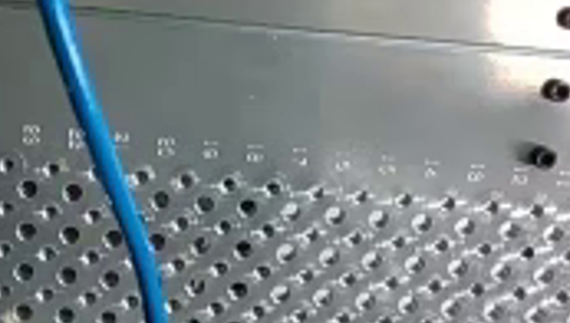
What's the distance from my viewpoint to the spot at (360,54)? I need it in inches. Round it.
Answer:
Approx. 17 inches.
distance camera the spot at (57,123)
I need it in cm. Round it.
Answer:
Approx. 43 centimeters.
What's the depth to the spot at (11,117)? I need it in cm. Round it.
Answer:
Approx. 43 centimeters.
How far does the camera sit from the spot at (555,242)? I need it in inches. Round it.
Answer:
Approx. 19 inches.
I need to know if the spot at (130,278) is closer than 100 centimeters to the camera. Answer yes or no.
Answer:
Yes.
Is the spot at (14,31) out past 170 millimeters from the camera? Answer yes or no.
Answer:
Yes.
